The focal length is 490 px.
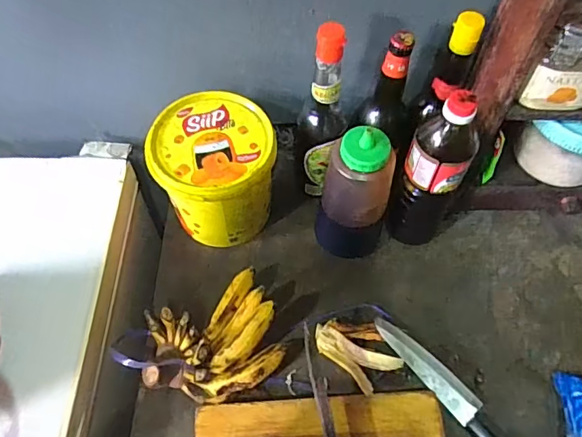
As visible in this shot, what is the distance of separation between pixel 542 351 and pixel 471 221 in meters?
0.22

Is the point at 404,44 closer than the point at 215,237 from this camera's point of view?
Yes

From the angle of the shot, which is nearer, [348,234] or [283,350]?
[283,350]

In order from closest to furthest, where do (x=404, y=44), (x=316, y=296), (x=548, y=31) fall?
(x=548, y=31)
(x=404, y=44)
(x=316, y=296)

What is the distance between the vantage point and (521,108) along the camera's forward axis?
0.55m

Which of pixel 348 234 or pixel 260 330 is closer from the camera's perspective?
pixel 260 330

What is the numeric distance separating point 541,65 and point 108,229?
577 mm

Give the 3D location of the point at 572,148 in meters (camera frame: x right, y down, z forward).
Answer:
(0.342, -0.085, 0.590)

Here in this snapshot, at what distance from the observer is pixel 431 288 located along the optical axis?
2.288ft

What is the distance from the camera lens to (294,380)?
62.9cm

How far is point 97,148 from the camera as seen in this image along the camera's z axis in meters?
0.77

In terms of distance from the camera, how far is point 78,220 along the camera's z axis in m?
0.70

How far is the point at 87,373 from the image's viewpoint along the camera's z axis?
60.6cm

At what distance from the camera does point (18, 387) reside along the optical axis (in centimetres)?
56.9

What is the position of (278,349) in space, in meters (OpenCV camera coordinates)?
(-0.016, 0.167, 0.617)

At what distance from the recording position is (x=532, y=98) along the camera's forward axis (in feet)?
1.76

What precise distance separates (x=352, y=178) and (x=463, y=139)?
13.5cm

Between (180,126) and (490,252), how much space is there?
1.628ft

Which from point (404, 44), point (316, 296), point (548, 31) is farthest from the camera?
point (316, 296)

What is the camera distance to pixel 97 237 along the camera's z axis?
680 millimetres

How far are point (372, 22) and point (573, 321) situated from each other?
496 mm

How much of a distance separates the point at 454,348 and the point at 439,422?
105mm

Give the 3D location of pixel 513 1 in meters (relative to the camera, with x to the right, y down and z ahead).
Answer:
(0.240, -0.235, 0.524)
